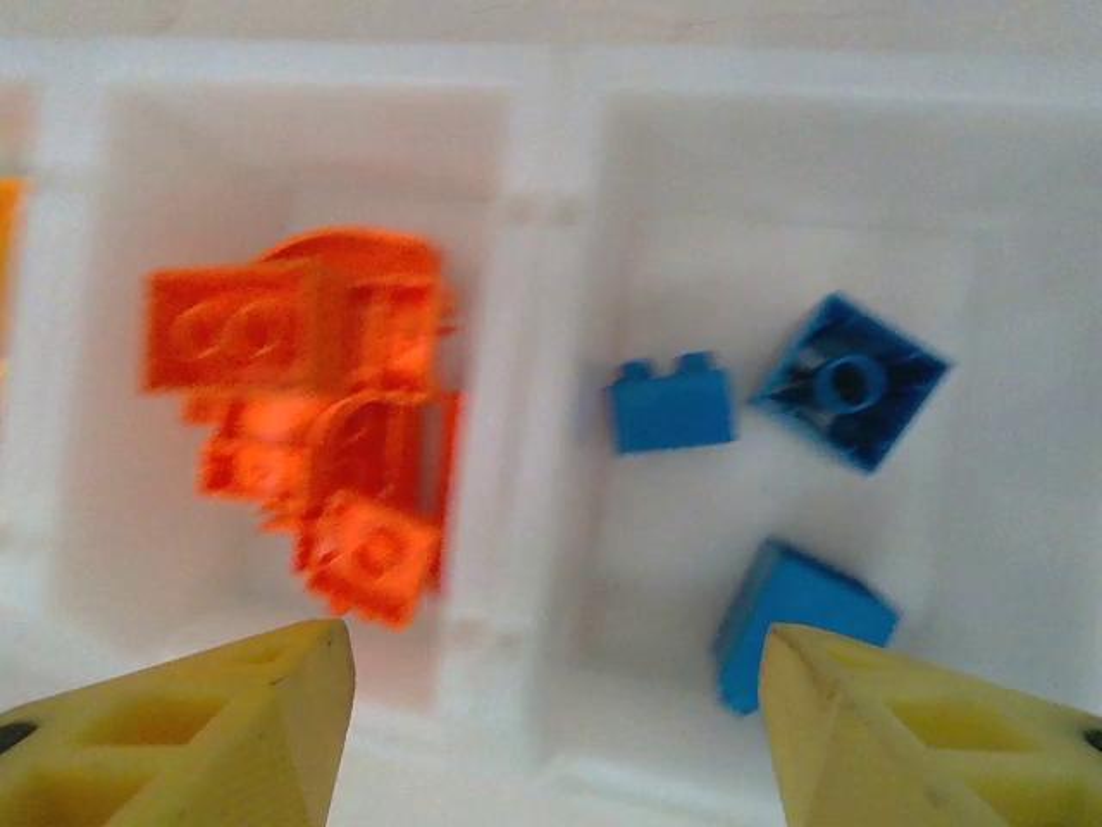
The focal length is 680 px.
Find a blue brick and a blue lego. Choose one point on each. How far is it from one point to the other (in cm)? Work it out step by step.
Blue brick: at (682, 409), depth ≈ 17.6 cm
Blue lego: at (851, 383), depth ≈ 16.0 cm
Difference in the image plane ≈ 3.7 cm
Depth difference = 17.6 - 16.0 = 1.6 cm
Total distance = sqrt(difference in the image plane^2 + depth difference^2) = sqrt(3.7^2 + 1.6^2) = 4.0 cm
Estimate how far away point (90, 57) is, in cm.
16.3
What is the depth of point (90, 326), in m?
0.16
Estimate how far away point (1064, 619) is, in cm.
18.6
